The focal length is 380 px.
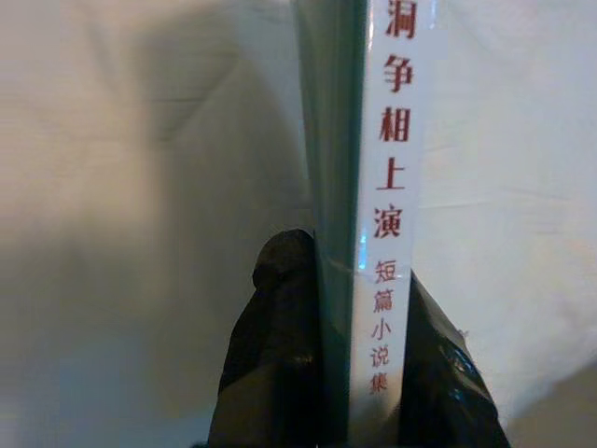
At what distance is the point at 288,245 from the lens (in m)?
0.082

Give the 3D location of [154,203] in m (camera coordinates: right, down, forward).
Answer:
(-0.046, -0.008, 0.118)

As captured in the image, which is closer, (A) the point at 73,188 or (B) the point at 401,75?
(B) the point at 401,75

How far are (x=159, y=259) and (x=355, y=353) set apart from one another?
80 mm

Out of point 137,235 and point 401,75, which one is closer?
point 401,75

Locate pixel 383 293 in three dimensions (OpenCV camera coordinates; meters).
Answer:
(0.012, 0.010, 0.056)

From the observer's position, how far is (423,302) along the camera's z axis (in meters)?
0.067

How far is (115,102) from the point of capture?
121mm

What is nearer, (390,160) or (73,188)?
(390,160)

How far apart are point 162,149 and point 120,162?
1.3 cm

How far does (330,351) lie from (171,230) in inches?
3.03

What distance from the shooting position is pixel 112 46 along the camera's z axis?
0.124 m

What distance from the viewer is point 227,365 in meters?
0.060

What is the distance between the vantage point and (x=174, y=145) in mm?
124

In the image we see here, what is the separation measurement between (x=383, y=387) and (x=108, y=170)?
0.329 feet

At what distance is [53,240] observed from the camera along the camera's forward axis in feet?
0.349

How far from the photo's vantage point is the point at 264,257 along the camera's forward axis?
0.263ft

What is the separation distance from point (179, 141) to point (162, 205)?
2.3 cm

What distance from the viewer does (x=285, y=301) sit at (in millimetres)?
66

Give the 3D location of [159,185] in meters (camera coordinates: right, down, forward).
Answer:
(-0.045, -0.014, 0.119)

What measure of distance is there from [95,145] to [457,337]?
0.366ft
